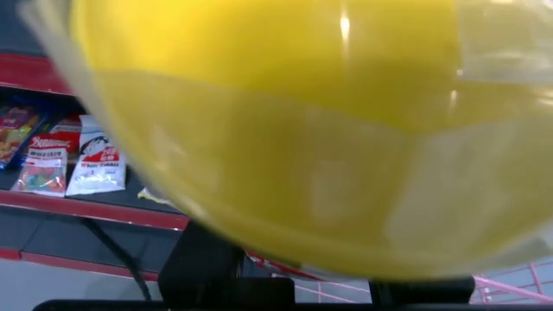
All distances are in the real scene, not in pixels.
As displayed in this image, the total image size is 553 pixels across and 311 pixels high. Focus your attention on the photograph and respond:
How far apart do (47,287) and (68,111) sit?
0.643 meters

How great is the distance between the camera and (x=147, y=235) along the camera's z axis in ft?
3.397

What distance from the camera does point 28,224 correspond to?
1.051 meters

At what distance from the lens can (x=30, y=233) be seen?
1033 mm

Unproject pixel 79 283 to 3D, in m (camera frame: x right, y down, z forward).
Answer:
(-0.688, 0.450, 1.008)

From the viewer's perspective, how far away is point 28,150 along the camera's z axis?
0.744 m

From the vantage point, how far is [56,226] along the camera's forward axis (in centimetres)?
104.6

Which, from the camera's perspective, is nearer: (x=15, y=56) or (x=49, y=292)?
(x=15, y=56)

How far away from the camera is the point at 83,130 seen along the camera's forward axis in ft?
2.421

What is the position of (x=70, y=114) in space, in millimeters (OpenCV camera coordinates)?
(-601, -125, 837)

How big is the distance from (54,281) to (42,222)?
0.217 meters

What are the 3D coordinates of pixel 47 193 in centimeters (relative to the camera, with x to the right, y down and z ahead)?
(-54.4, 8.7, 68.5)

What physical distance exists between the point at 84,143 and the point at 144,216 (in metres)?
0.248

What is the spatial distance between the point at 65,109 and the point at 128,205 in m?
0.400

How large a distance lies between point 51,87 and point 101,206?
1.358 ft

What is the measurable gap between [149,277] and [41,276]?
0.405 metres

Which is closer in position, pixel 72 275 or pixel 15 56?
pixel 15 56

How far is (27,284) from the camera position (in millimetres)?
1008

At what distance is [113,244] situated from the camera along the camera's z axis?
3.326ft

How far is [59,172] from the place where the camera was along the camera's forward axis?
27.51 inches
